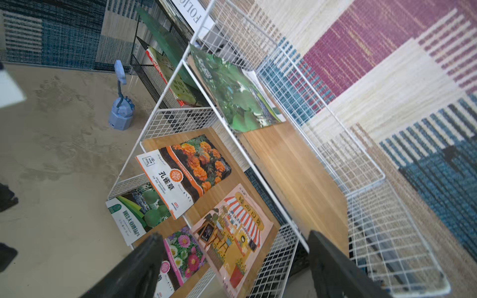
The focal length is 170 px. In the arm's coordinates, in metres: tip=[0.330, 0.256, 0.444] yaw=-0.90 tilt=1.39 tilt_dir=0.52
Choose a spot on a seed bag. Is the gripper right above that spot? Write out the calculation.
Seed bag: pixel (232, 219)
Spot straight below the gripper: below the picture
Offset right in the picture ≈ 0.122 m
Offset up in the picture ≈ 0.124 m
Picture right, in the arm's axes = (cos(yaw), sin(yaw)) = (cos(-0.90), sin(-0.90)) = (0.622, -0.783)
Picture up, in the arm's axes = (-sin(yaw), cos(yaw)) = (0.783, 0.622)
Move = offset right × picture right + offset up × picture up = 0.122 × (0.622, -0.783) + 0.124 × (0.783, 0.622) = (0.173, -0.018) m
Goal = tip + move = (0.330, 0.256) + (0.173, -0.018) = (0.503, 0.238) m
Length of the move = √(0.173² + (-0.018)²) = 0.174 m
Lined up (within 0.02 m)? 0.174 ≥ 0.02, so no
